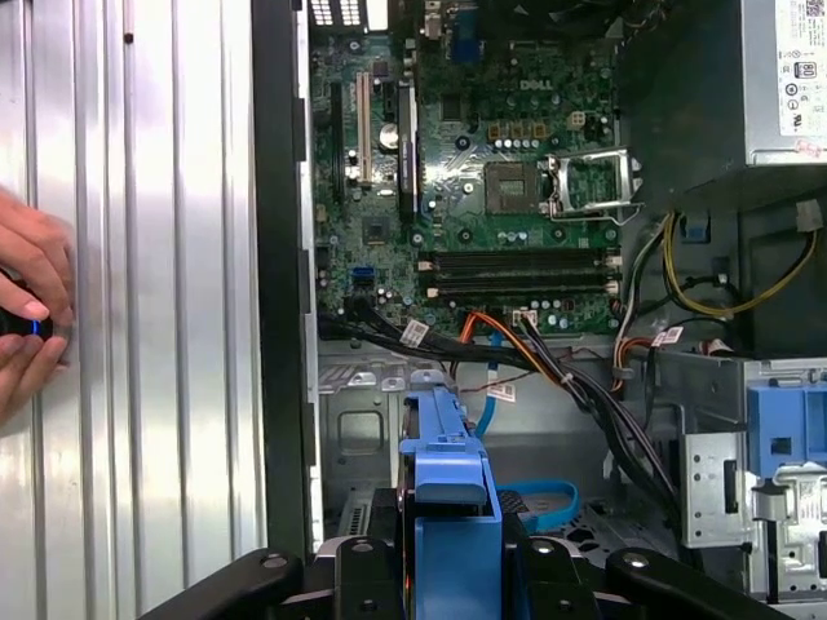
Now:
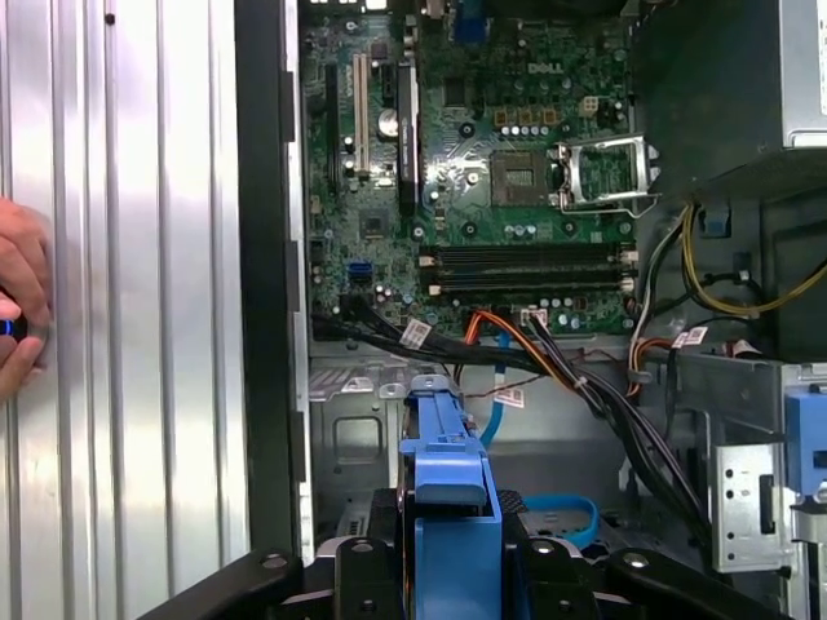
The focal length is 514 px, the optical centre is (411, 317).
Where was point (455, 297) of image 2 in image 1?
[452, 299]
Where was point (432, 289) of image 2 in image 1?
[430, 292]
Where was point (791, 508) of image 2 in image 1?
[752, 490]
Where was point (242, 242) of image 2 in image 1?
[259, 251]
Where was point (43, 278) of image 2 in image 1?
[67, 281]
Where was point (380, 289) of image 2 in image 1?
[382, 292]
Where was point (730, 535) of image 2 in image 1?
[698, 514]
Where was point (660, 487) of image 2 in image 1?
[640, 475]
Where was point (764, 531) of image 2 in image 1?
[728, 511]
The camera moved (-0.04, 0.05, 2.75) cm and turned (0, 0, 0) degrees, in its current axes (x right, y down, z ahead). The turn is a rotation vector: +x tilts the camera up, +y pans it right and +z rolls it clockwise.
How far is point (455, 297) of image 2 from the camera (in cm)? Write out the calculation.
Match in image 1: (452, 299)
Lens distortion: small
Corrected for the turn = (452, 299) rotated by (0, 0, 0) degrees = (452, 299)
Disparity in x = 452 - 455 = -3 px, too small to triangulate
Depth by eye ≈ 38.6 cm
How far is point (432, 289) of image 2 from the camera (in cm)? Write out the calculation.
Match in image 1: (430, 292)
Lens distortion: small
Corrected for the turn = (430, 292) rotated by (0, 0, 0) degrees = (430, 292)
Disparity in y = 292 - 289 = 3 px, too small to triangulate
Depth by eye ≈ 36.7 cm
